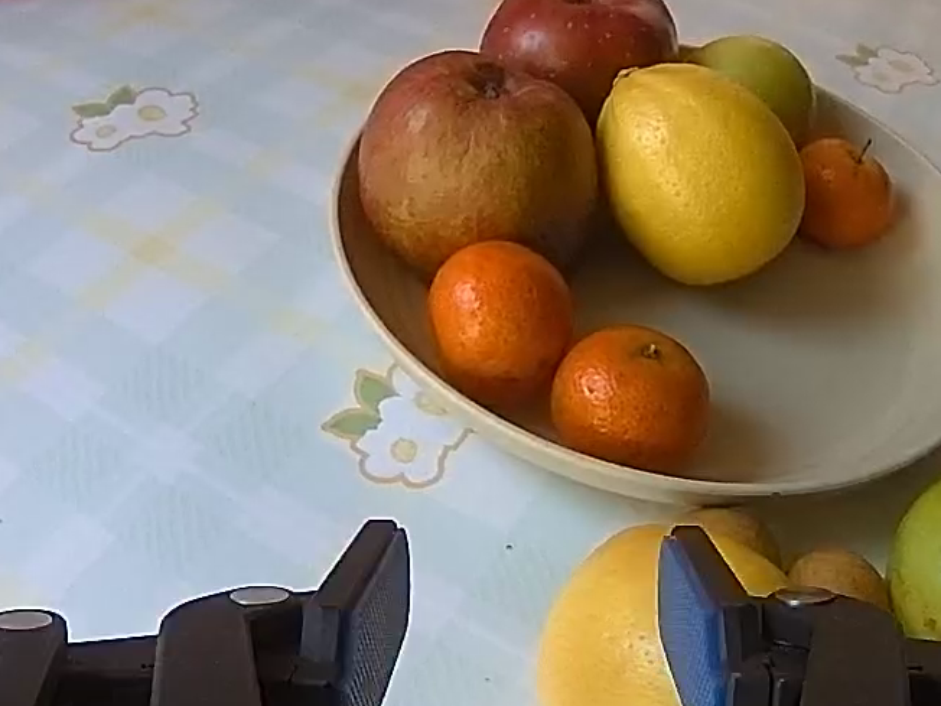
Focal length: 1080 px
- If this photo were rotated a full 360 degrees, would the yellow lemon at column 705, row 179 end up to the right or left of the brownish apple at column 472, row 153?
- Right.
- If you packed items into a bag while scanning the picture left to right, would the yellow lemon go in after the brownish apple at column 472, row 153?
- Yes.
